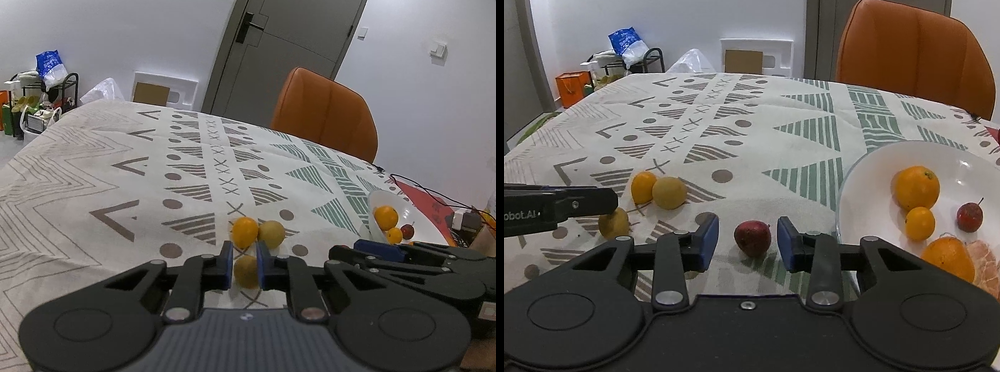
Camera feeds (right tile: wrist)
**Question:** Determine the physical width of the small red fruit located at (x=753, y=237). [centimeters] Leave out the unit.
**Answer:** 2.4

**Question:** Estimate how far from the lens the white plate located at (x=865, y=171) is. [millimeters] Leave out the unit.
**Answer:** 188

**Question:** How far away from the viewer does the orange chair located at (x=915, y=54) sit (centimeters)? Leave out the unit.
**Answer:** 55.6

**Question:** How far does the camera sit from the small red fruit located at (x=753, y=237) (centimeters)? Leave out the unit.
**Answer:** 16.7

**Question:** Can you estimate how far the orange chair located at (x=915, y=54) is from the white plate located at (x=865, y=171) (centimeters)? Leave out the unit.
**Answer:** 57.7

